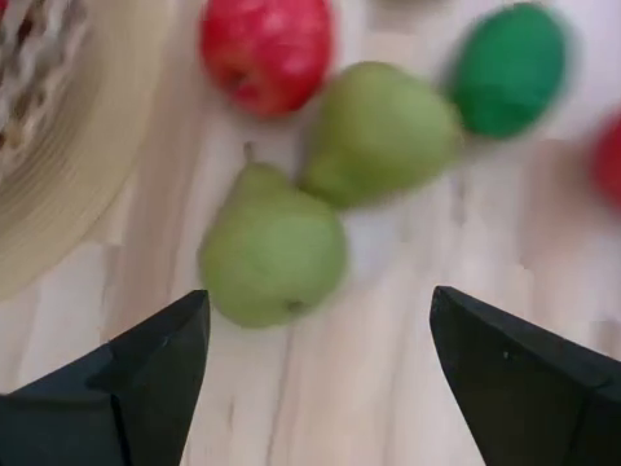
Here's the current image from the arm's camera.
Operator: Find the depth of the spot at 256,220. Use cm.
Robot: The depth is 19.7 cm.
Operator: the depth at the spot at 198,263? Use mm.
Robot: 256 mm from the camera.
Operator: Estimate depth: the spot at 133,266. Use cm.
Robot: Roughly 25.2 cm.
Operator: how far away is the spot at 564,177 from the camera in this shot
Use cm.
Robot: It's 29.0 cm away.
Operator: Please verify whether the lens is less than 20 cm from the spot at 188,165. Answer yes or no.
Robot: No
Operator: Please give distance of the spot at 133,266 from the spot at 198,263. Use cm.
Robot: Somewhere around 4.0 cm.
